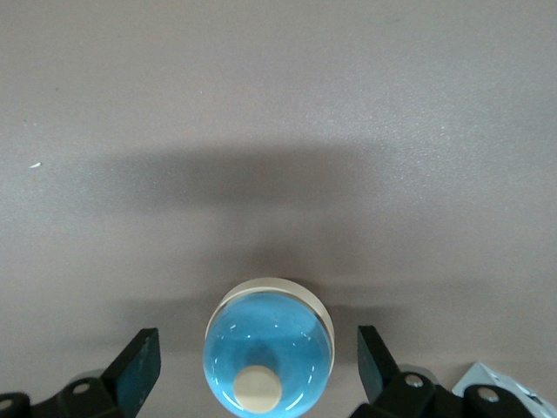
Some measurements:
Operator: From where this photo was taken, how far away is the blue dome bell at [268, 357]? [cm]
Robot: 13 cm.
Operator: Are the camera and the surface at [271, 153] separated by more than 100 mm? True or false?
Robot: True.
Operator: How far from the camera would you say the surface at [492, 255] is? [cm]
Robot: 15 cm.
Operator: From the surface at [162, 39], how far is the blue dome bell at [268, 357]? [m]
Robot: 0.15 m.
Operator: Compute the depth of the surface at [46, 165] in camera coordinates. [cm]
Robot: 17 cm.
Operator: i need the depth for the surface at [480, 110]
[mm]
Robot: 146 mm.
